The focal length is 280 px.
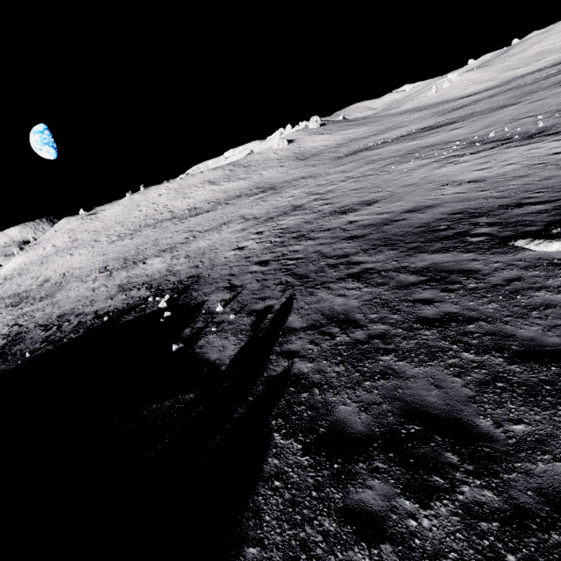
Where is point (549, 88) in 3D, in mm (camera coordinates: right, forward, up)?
(36008, 37594, 25669)

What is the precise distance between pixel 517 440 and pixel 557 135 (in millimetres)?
24905

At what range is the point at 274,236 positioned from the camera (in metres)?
20.7

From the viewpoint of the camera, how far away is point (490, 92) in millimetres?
57906

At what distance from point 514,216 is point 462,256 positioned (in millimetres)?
3962

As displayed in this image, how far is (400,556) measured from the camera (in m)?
3.23

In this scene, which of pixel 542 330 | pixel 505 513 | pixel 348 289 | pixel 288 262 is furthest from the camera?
pixel 288 262

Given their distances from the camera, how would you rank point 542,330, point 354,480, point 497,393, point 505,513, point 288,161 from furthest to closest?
point 288,161
point 542,330
point 497,393
point 354,480
point 505,513

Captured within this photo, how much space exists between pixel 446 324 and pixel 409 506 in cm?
430

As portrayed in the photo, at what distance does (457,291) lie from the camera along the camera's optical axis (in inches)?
311

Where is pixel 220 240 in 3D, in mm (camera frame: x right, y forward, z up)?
(-5479, 25594, 3639)

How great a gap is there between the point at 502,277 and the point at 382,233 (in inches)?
264

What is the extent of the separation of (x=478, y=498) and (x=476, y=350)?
3.01 m

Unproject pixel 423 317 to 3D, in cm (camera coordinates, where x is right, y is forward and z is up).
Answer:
(371, 726, -96)

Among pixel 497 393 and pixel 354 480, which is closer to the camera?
pixel 354 480

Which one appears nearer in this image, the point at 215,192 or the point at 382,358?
the point at 382,358

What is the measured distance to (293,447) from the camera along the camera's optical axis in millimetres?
4898

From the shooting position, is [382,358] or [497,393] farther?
[382,358]

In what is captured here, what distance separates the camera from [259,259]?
653 inches

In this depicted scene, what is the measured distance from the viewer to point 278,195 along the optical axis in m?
34.6

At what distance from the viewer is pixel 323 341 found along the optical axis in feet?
24.8

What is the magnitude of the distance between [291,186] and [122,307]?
26281 millimetres

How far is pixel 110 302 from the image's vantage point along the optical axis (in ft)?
64.0
